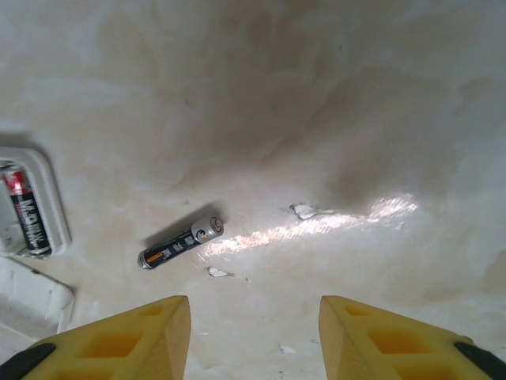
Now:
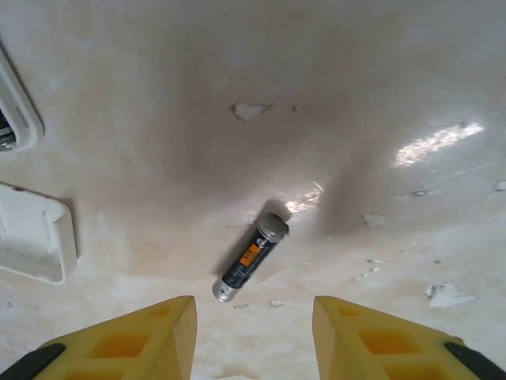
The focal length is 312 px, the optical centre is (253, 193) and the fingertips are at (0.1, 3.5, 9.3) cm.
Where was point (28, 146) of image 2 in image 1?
[57, 253]
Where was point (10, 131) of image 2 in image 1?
[49, 248]
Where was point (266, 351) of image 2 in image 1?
out of view
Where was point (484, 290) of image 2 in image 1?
out of view
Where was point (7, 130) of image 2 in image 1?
[47, 248]
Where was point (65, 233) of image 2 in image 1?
[65, 311]
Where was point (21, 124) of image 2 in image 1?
[58, 243]
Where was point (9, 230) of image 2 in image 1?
[16, 296]
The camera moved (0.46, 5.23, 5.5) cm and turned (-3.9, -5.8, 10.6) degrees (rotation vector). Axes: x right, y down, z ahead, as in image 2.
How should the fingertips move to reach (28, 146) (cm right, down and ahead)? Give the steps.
Same point in image 1: (57, 253)
Lens distortion: small
Without the rotation = (57, 253) rotated by (3.9, 5.8, -10.6) degrees = (112, 259)
Parallax in y = 259 - 146 = 113 px
Pixels from centre = 259 - 193 = 66 px
Depth = (focal length · move down - pixels from centre · move ahead) / parallax = (312 · 5.23 - 66 · 5.5) / 113 = (1631.76 - 363) / 113 = 1268.76 / 113 = 11.2 cm
Right of the camera = (x - centre x) · depth / focal length = (28 - 253) · 11.2 / 312 = -8.1 cm
Down from the camera = (y - centre y) · depth / focal length = (146 - 193) · 11.2 / 312 = -1.7 cm
From the fingertips = (right, down, depth) - fingertips = (-8.1, -1.7, 11.2) - (0.1, 3.5, 9.3) = (-8.2, -5.2, 1.9) cm
Between the fingers? no
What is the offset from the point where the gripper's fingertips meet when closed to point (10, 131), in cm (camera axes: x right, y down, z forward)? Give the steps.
Same point in image 1: (49, 248)
Lens distortion: small
Without the rotation = (49, 248) rotated by (3.9, 5.8, -10.6) degrees = (104, 255)
Parallax in y = 255 - 131 = 124 px
Pixels from centre = 255 - 193 = 62 px
Depth = (focal length · move down - pixels from centre · move ahead) / parallax = (312 · 5.23 - 62 · 5.5) / 124 = (1631.76 - 341) / 124 = 1290.76 / 124 = 10.4 cm
Right of the camera = (x - centre x) · depth / focal length = (10 - 253) · 10.4 / 312 = -8.1 cm
Down from the camera = (y - centre y) · depth / focal length = (131 - 193) · 10.4 / 312 = -2.1 cm
From the fingertips = (right, down, depth) - fingertips = (-8.1, -2.1, 10.4) - (0.1, 3.5, 9.3) = (-8.2, -5.6, 1.1) cm
Between the fingers? no
